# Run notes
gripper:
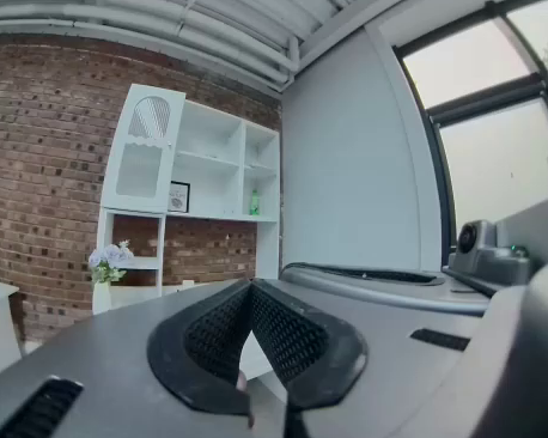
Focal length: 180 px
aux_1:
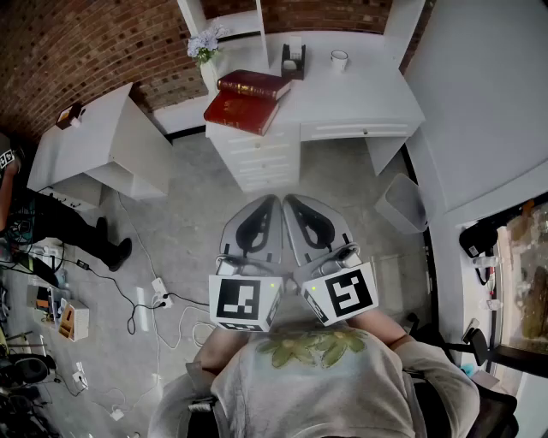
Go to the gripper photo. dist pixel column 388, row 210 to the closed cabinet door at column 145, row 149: 52.8 inches.
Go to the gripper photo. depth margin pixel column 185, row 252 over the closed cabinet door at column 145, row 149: 16.3 inches.
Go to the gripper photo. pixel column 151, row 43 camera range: 30.9 inches.
